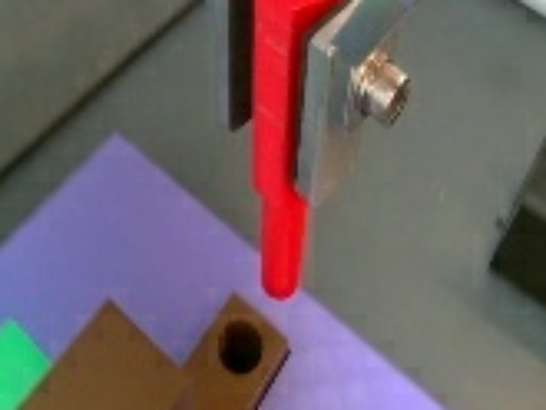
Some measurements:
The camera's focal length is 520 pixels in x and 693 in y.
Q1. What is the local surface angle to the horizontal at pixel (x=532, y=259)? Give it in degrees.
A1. 90 degrees

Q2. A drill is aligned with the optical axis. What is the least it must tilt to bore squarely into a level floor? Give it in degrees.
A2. 42 degrees

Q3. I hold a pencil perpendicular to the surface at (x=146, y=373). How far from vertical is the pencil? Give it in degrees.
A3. 1 degree

